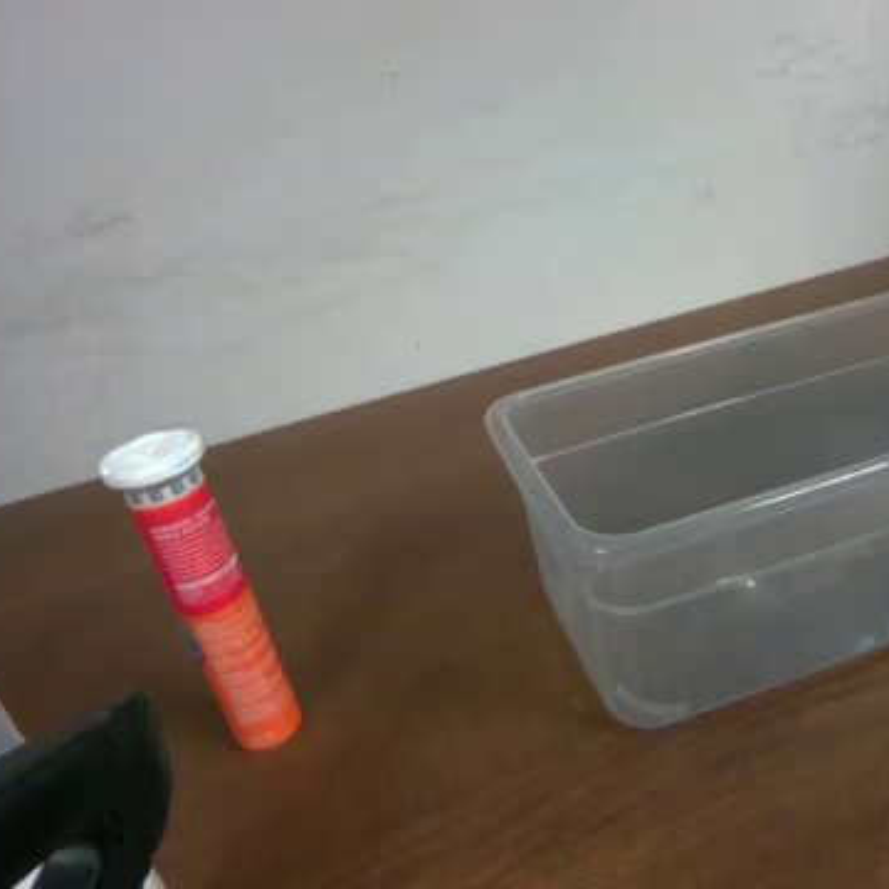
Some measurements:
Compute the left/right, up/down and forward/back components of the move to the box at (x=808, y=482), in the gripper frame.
Right: 8.7 cm / down: 6.2 cm / forward: 17.6 cm.
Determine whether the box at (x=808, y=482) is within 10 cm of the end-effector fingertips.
No.
